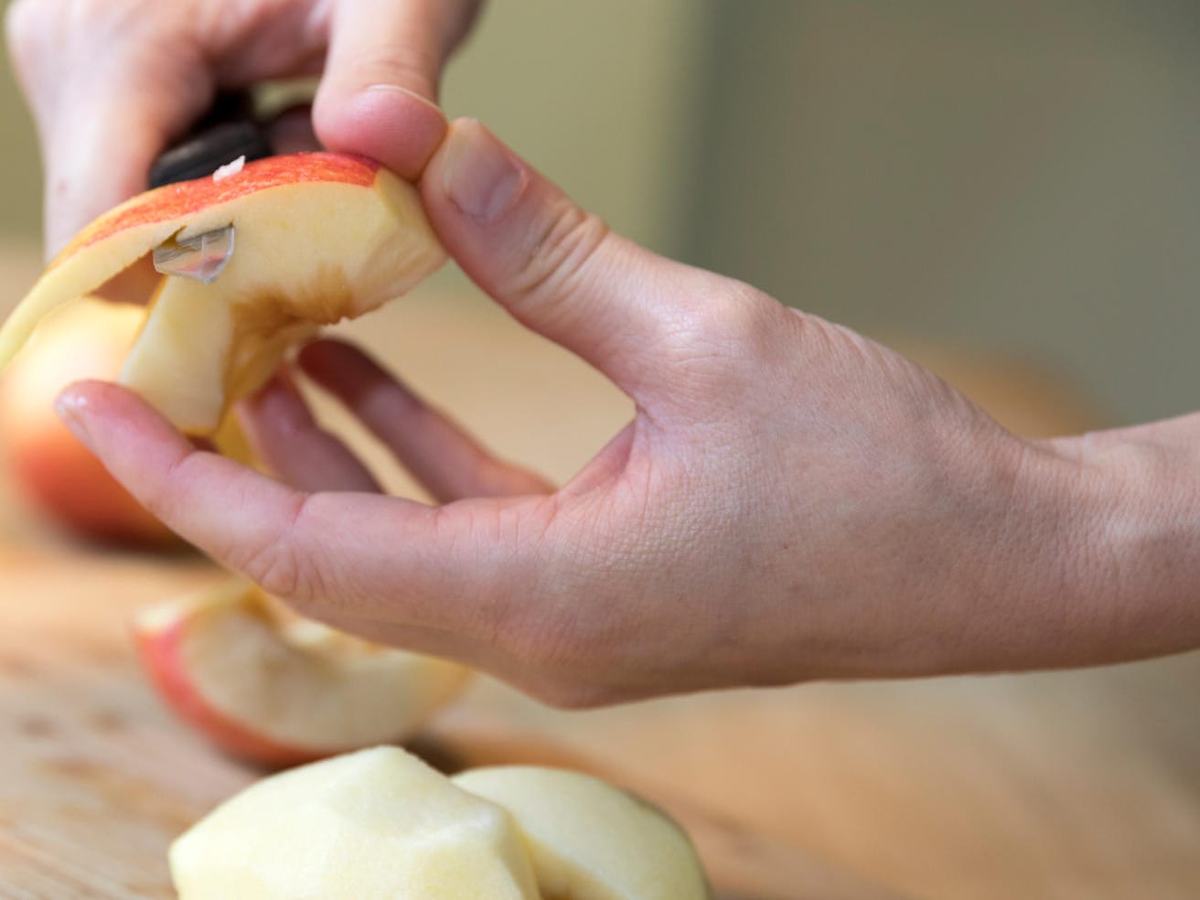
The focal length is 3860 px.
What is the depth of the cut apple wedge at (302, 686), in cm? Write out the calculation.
Endpoints: (134, 620), (421, 731)
True size ≈ 6.0 cm
Size in the image = sqrt((421 - 134)^2 + (731 - 620)^2) = 308 px
Distance = focal length * true size / size in the image = 3860 * 6.0 / 308 = 75.2 cm
